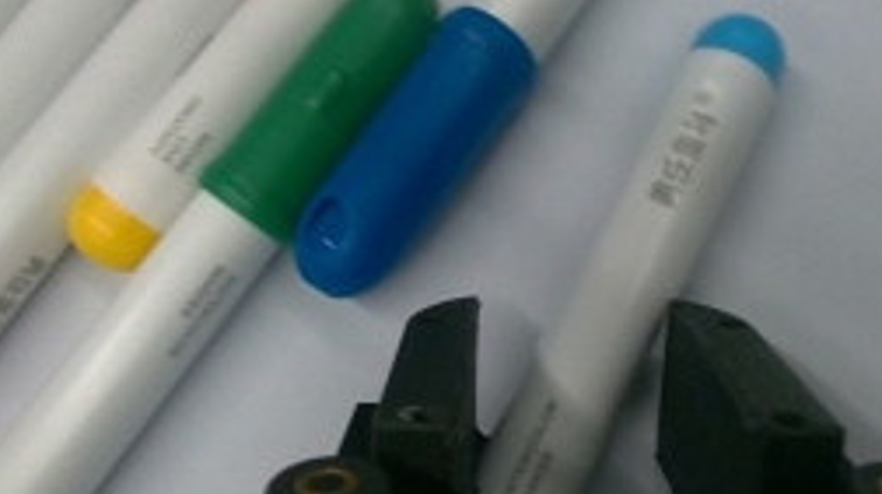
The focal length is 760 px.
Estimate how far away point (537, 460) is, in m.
0.10
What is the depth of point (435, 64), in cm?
11.2
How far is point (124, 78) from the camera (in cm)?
11.9
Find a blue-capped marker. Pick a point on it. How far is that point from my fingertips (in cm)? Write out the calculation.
Where the fingertips would meet: pixel (556, 364), depth ≈ 11.2 cm
Blue-capped marker: pixel (544, 450), depth ≈ 10.5 cm
Forward = object depth - fingertip depth = 10.5 - 11.2 = -0.7 cm
Right of the fingertips ≈ -0.2 cm
Down from the fingertips ≈ 1.1 cm
Total distance = sqrt(forward^2 + right^2 + down^2) = sqrt((-0.7)^2 + (-0.2)^2 + 1.1^2) = 1.3 cm
